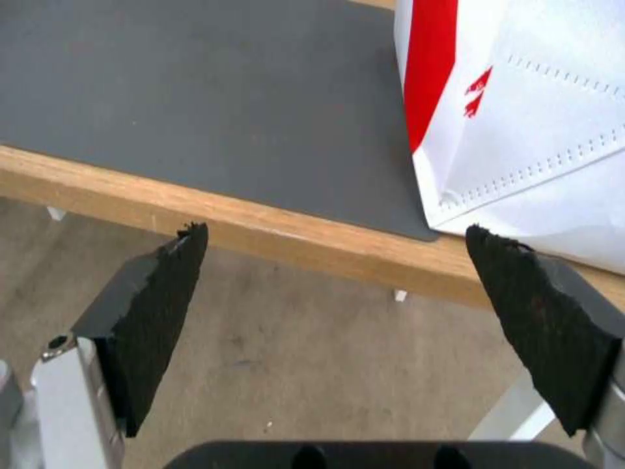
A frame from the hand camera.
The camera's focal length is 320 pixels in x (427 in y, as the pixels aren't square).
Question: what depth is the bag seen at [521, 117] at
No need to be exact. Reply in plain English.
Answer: Maybe 19 centimetres.

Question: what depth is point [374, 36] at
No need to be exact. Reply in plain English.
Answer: Maybe 45 centimetres.

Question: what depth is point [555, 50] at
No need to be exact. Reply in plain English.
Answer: Maybe 17 centimetres.

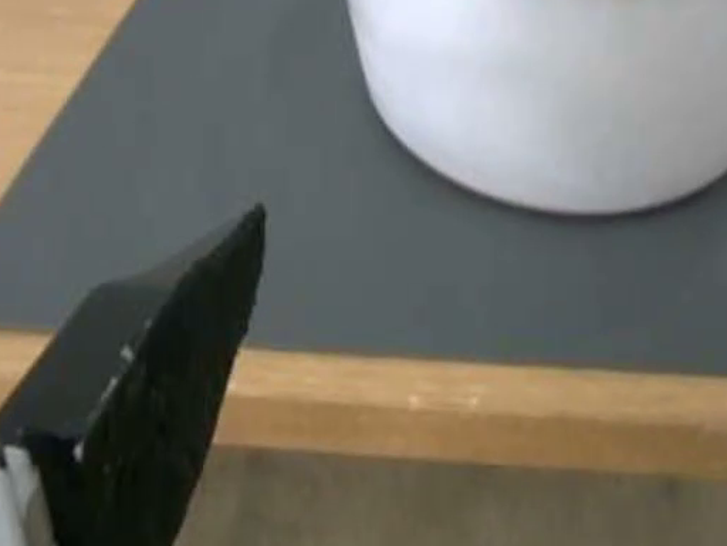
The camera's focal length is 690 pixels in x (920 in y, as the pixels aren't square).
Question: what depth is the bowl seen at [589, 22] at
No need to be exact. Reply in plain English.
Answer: Maybe 20 centimetres.

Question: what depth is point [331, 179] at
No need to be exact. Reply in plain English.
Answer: Maybe 29 centimetres.

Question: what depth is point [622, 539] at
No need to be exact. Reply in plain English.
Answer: Maybe 103 centimetres.

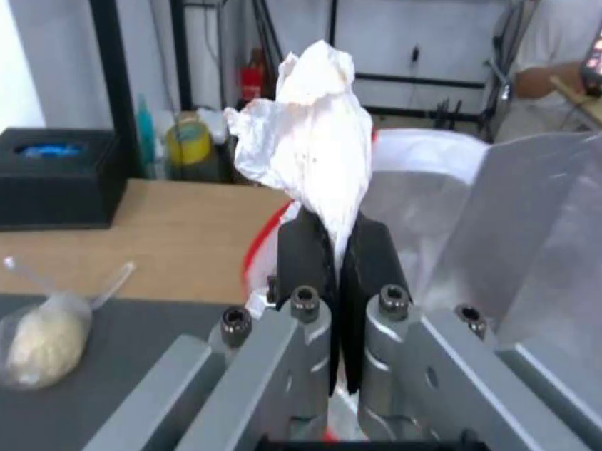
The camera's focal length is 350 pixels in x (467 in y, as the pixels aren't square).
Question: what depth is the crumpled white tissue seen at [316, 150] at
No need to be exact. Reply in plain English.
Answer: Maybe 12 centimetres.

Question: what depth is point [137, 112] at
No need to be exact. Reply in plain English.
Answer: Maybe 97 centimetres.

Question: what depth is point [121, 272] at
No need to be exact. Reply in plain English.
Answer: Maybe 57 centimetres.

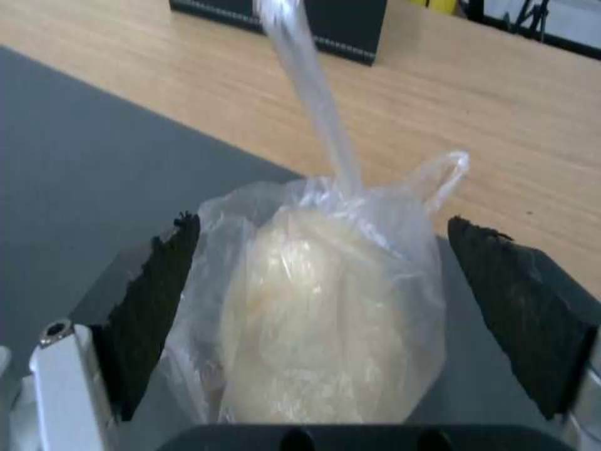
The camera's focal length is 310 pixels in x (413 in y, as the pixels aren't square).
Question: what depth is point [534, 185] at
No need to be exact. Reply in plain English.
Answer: Maybe 22 centimetres.

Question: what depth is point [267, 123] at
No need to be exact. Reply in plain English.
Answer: Maybe 23 centimetres.

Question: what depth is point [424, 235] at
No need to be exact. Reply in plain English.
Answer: Maybe 17 centimetres.

